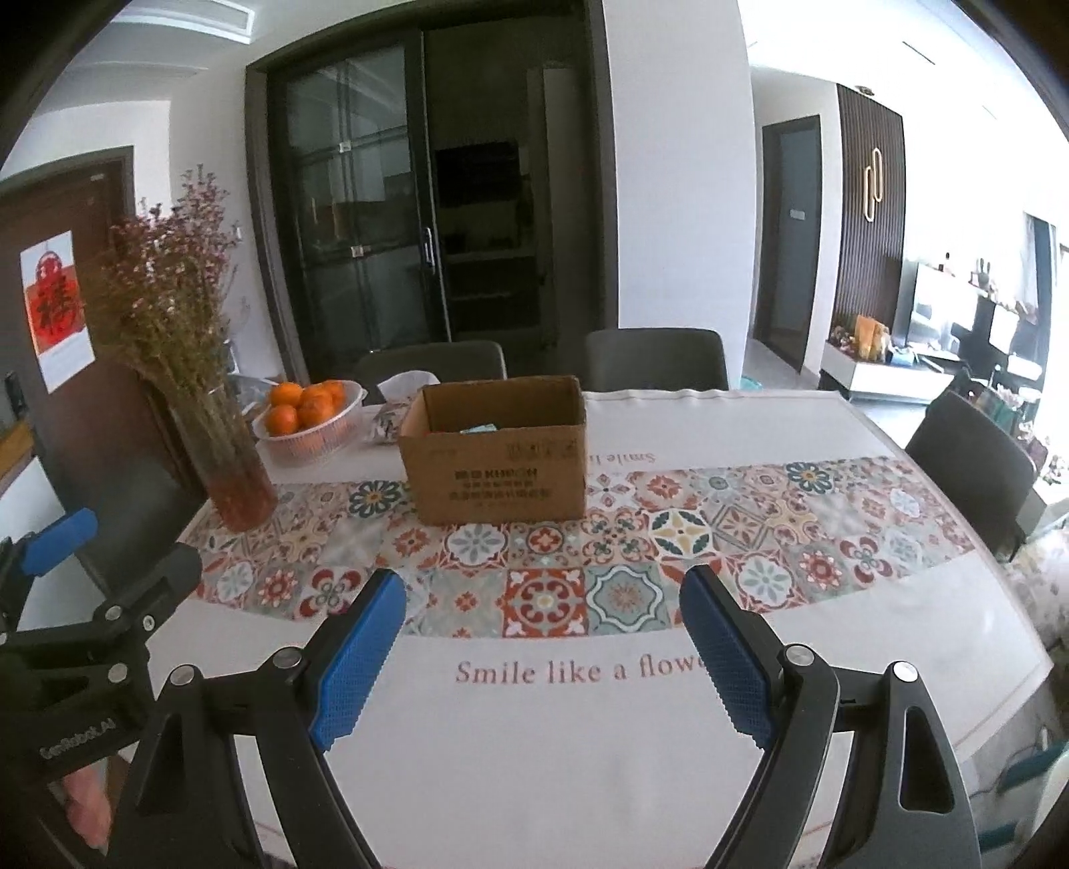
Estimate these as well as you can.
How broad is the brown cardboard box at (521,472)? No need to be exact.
23cm

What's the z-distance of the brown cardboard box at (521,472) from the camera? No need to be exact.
51cm

